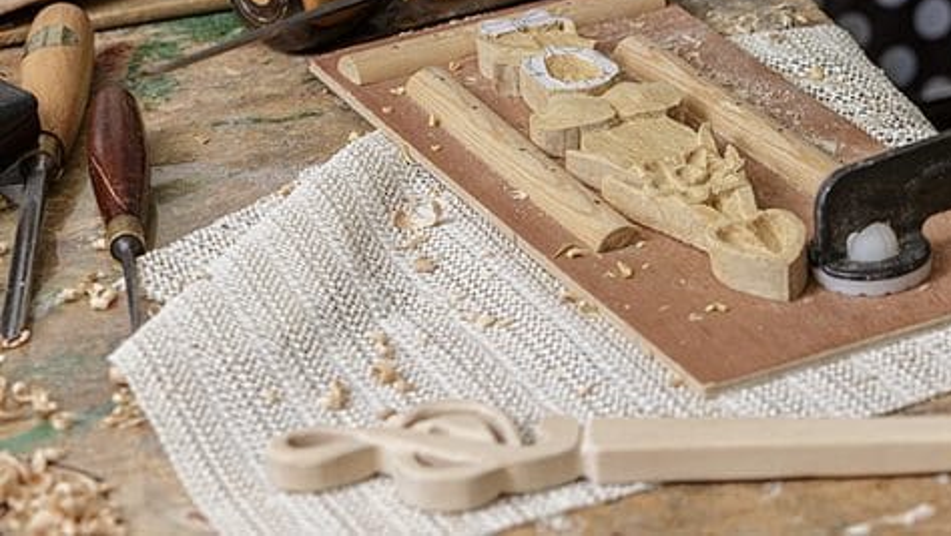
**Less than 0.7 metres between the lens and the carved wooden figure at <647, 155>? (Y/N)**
N

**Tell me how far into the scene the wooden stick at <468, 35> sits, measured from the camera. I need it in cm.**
118.4 centimetres

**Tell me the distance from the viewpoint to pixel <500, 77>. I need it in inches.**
45.2 inches

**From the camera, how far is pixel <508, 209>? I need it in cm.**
106.1 centimetres

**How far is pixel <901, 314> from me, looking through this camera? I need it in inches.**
38.9 inches

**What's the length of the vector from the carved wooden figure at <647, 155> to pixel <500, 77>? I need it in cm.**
10.7 centimetres

